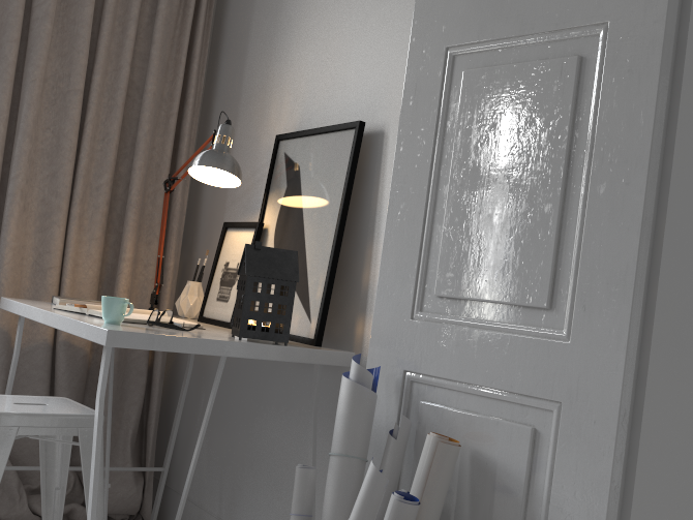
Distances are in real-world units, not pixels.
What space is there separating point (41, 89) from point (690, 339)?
92.6 inches

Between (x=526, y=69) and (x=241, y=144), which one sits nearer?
(x=526, y=69)

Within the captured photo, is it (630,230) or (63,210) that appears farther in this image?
(63,210)

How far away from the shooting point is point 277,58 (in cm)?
307

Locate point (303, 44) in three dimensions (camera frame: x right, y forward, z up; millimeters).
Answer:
(-135, 2924, 682)

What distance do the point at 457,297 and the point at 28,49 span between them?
1935 mm

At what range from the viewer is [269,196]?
285 cm

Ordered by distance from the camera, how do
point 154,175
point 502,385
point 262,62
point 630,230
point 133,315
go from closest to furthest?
point 630,230
point 502,385
point 133,315
point 262,62
point 154,175

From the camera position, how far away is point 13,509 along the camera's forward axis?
10.0ft

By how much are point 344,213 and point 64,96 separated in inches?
50.8

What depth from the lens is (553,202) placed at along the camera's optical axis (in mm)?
1744

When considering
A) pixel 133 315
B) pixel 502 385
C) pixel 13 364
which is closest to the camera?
pixel 502 385

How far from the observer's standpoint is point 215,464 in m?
3.04

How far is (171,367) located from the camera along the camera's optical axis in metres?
3.48

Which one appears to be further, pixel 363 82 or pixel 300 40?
pixel 300 40

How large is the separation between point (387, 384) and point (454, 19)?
0.82 meters

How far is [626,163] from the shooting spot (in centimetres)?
163

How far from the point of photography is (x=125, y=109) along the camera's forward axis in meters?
3.36

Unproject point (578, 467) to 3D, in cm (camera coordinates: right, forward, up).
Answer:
(42, 163, -37)

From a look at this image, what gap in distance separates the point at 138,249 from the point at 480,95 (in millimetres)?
1763

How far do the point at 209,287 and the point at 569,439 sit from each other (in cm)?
160

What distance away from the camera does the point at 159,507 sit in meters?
3.39

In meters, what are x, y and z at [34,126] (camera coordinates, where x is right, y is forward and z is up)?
(-1.03, 3.11, 0.44)
